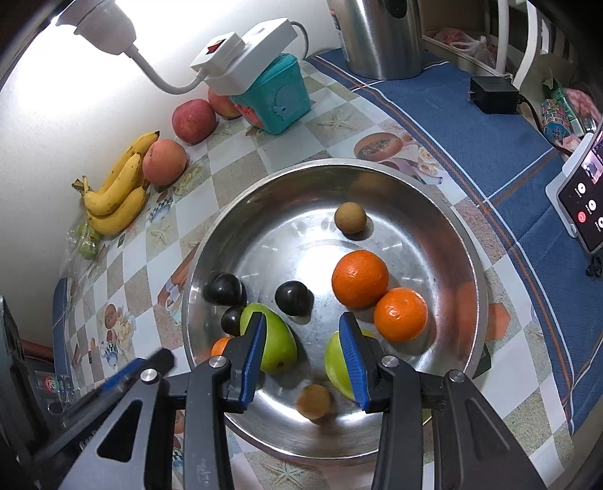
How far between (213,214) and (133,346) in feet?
0.688

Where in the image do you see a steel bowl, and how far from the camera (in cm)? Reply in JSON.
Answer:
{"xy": [433, 211], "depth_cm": 14.2}

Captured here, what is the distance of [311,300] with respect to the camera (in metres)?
0.182

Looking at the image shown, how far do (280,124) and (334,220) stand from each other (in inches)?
5.72

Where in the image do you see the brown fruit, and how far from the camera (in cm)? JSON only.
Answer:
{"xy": [315, 401], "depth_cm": 14.1}

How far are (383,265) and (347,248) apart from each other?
0.157ft

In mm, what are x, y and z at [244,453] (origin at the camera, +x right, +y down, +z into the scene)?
(-51, 180, 153)

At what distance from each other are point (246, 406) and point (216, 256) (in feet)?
0.512

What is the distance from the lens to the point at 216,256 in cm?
20.0

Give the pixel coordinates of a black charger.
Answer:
(494, 94)

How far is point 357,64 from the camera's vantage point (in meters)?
0.240

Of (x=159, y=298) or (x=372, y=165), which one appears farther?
(x=159, y=298)

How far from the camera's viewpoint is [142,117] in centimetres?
28.9

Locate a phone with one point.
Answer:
[584, 196]

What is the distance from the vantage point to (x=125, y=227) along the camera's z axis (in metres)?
0.316

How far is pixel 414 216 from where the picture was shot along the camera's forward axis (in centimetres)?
15.8

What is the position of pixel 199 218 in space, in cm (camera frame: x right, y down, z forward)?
(-11.8, -4.8, 25.1)

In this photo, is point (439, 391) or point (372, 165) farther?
point (372, 165)

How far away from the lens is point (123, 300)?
0.871ft

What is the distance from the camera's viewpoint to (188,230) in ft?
0.826

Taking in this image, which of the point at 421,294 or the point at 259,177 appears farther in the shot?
the point at 259,177

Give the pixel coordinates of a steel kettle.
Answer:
[381, 38]

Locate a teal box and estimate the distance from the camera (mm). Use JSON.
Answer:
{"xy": [279, 98], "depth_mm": 212}
